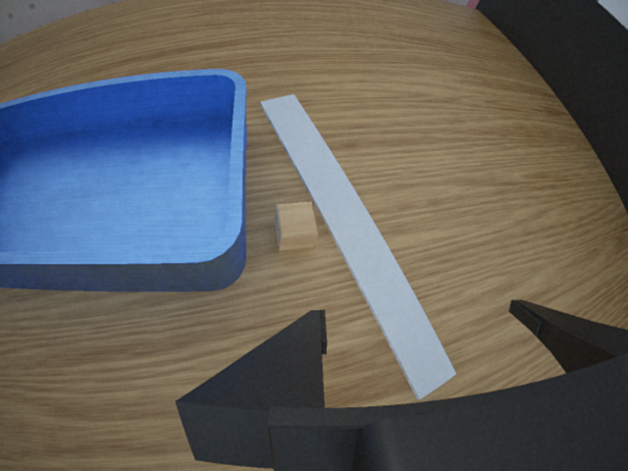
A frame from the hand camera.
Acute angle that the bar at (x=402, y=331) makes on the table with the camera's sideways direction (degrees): 64
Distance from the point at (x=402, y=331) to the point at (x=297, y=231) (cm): 10
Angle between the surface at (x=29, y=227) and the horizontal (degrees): 0
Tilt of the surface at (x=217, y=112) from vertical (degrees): 0
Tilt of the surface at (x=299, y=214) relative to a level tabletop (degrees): 0
